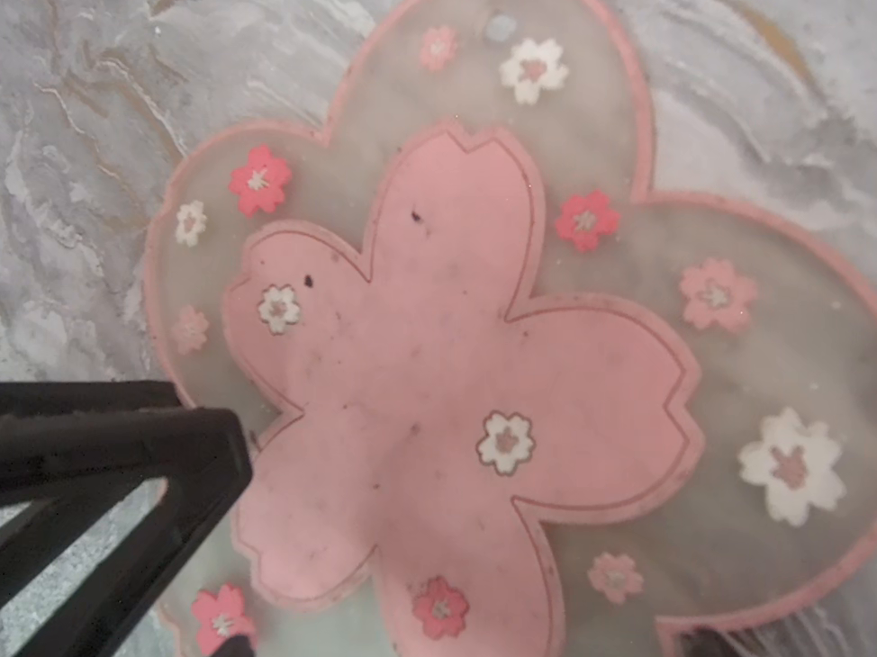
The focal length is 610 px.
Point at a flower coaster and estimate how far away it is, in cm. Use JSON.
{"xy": [565, 386], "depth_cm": 10.5}
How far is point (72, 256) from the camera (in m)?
0.16
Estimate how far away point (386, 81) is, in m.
0.12
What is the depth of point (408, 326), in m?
0.12
